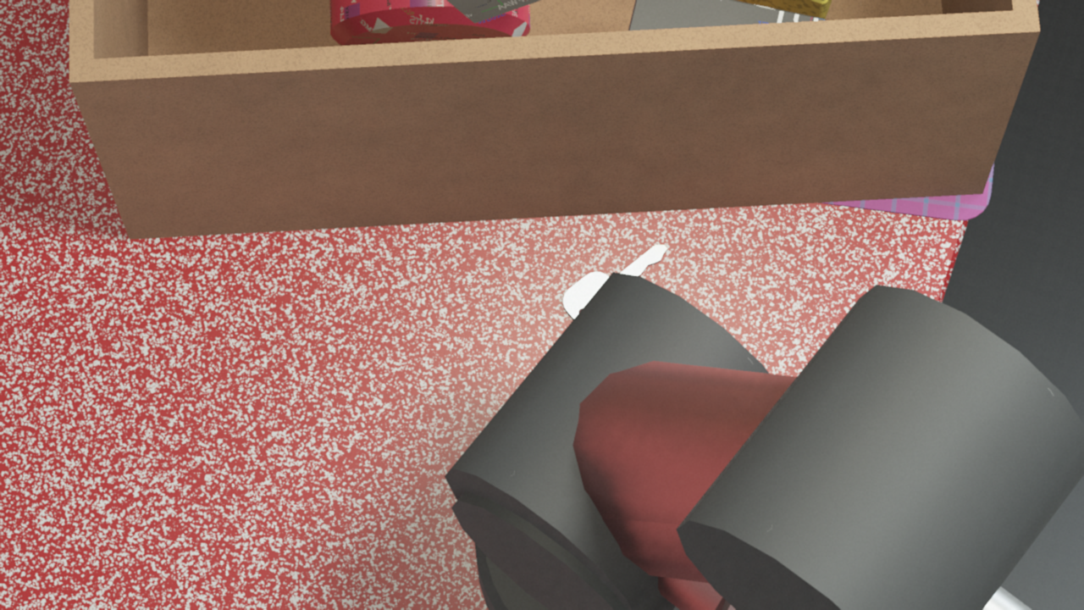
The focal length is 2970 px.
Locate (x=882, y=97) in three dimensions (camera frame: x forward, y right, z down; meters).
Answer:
(1.215, 0.139, -0.085)

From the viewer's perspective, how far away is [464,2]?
1198mm

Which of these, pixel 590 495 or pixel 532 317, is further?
pixel 532 317

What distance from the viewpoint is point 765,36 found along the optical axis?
1163 mm

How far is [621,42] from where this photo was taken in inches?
45.77

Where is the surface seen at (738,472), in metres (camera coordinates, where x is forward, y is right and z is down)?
(0.937, 0.062, 0.053)

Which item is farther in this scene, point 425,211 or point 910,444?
point 425,211

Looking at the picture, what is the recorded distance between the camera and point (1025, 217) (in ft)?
7.193

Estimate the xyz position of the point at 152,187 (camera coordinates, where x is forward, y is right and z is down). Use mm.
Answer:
(1264, -166, -50)

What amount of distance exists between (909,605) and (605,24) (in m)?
0.498

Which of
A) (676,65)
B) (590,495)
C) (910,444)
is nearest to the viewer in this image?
(910,444)

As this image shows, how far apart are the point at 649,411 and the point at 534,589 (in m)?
0.150

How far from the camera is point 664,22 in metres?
1.266

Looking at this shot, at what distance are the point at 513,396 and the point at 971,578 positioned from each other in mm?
257

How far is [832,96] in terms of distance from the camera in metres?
1.211

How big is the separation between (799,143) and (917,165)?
0.204ft

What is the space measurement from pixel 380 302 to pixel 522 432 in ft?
0.703

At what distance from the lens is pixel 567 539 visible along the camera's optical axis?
3.577ft

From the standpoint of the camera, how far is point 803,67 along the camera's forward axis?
46.57 inches

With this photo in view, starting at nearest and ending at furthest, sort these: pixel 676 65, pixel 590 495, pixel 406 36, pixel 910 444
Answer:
pixel 910 444 < pixel 590 495 < pixel 676 65 < pixel 406 36

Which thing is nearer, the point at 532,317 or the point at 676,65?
the point at 676,65

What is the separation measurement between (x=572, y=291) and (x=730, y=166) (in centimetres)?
9.1

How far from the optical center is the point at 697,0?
1.269 meters
